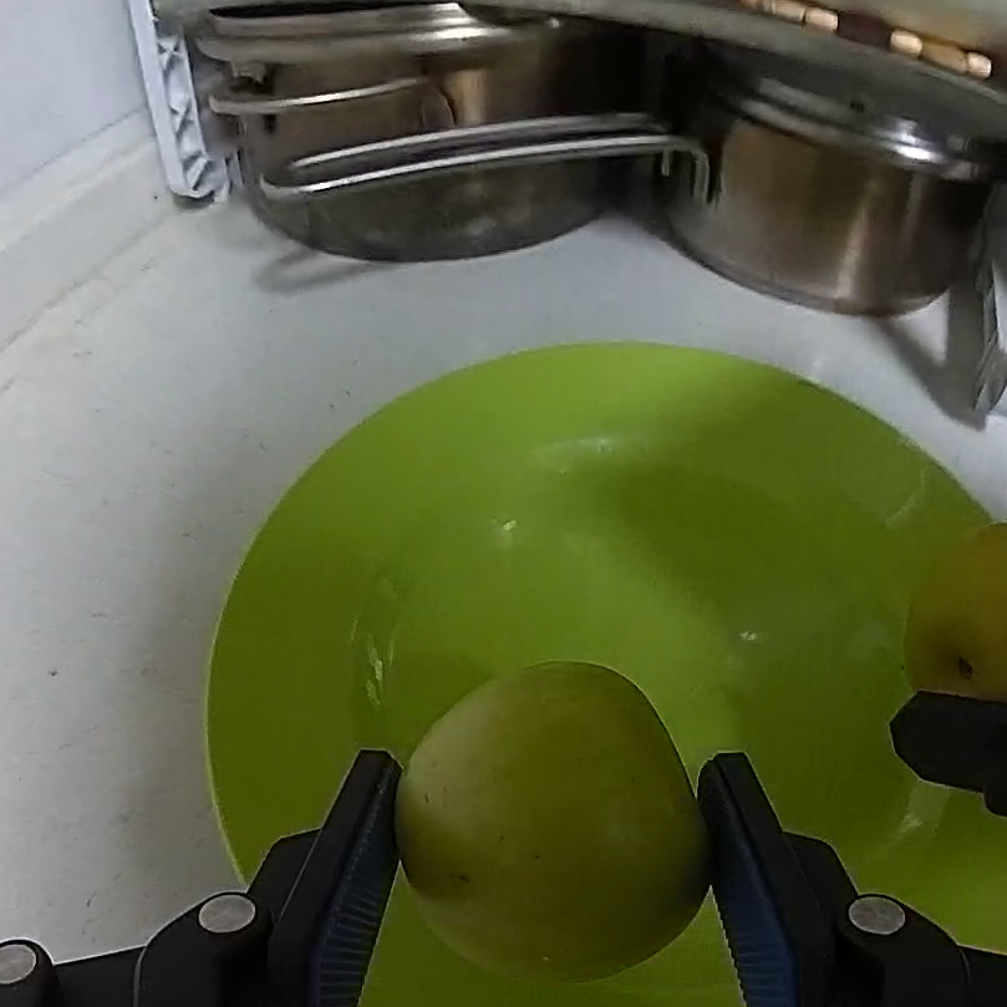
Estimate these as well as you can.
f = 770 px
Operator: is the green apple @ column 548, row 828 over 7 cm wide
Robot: nope
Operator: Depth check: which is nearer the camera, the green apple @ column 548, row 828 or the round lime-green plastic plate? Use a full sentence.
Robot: Looking at the green apple @ column 548, row 828 and the round lime-green plastic plate, the camera sits closer to the green apple.
